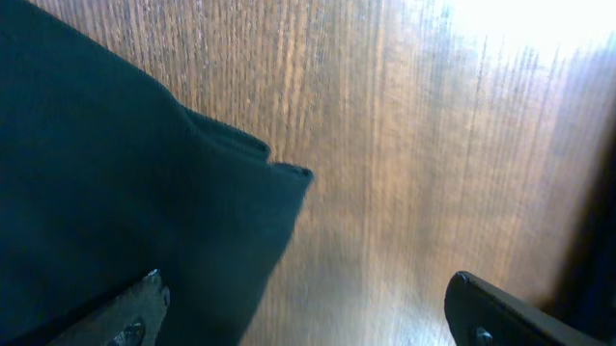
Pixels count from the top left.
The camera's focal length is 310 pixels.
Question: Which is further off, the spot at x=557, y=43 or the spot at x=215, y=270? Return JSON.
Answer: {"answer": "spot at x=215, y=270"}

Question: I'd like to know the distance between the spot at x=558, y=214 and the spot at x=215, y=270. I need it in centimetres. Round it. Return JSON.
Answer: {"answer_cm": 16}

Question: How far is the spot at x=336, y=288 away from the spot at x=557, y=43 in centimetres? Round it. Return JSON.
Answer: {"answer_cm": 13}

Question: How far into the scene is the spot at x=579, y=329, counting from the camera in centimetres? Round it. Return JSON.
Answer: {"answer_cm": 15}

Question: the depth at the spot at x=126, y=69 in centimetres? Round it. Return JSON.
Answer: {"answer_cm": 12}

